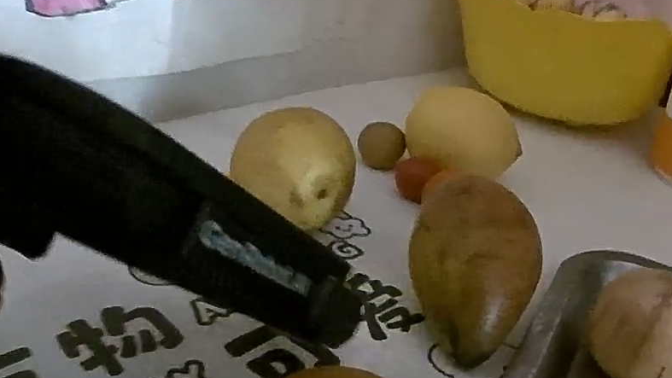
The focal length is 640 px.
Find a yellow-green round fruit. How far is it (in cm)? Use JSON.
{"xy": [455, 126], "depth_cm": 32.2}
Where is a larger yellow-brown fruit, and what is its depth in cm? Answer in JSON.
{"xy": [650, 327], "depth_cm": 20.5}
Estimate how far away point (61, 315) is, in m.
0.218
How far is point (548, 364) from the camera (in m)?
0.218
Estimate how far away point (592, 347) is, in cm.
22.5
